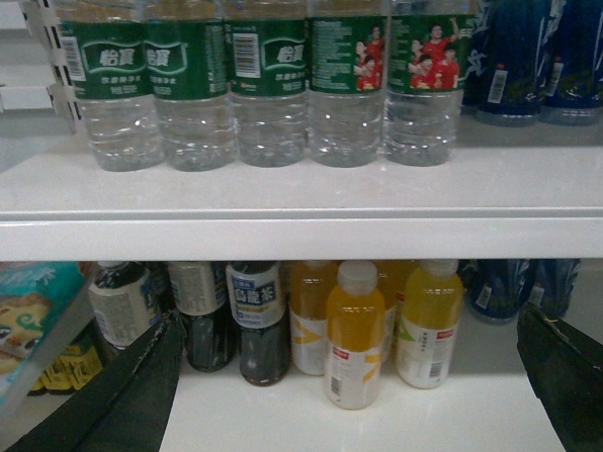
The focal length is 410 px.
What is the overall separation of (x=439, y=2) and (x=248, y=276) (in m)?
0.300

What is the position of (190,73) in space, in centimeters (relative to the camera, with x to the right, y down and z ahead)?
(-8.5, -11.7, 31.5)

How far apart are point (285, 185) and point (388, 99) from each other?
115 millimetres

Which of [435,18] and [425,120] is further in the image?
[425,120]

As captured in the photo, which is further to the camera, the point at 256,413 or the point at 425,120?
the point at 256,413

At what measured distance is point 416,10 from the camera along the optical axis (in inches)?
11.93

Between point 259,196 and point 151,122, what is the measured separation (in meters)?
0.128

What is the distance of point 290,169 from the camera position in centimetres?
35.8

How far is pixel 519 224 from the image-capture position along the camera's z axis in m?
0.275

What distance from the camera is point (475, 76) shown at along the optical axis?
1.610 feet

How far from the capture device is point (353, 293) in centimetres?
41.1

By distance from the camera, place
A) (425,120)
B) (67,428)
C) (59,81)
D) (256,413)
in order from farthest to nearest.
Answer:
(59,81), (256,413), (425,120), (67,428)

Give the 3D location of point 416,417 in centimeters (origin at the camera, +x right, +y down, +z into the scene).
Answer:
(13.4, 22.5, 46.6)

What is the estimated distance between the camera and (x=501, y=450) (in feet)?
1.404

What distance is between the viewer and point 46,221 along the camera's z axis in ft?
0.950

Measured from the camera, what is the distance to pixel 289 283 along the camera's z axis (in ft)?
1.576
